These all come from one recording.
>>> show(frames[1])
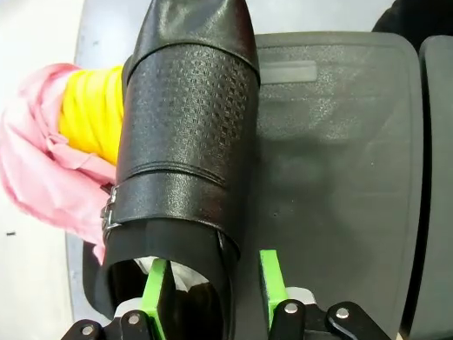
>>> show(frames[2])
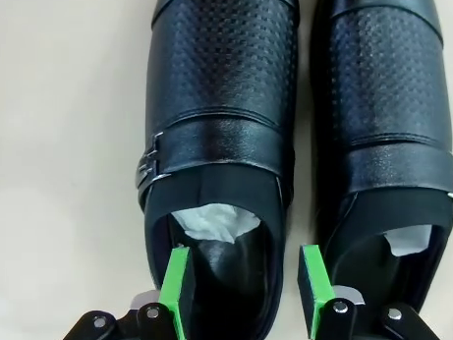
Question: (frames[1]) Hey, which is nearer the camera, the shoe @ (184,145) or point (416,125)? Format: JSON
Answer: {"value": "shoe @ (184,145)"}

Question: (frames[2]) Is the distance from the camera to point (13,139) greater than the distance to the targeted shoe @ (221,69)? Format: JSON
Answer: {"value": true}

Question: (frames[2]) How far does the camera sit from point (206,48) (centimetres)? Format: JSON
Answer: {"value_cm": 16.3}

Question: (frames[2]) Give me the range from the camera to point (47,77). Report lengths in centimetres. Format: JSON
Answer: {"value_cm": 23.1}

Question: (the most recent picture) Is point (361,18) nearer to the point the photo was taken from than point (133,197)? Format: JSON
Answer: {"value": true}

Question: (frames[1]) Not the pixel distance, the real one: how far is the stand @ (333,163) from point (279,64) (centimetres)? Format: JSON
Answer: {"value_cm": 7.5}

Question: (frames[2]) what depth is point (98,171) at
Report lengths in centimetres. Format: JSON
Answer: {"value_cm": 25.0}

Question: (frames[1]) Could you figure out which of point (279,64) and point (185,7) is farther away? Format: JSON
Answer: {"value": "point (279,64)"}

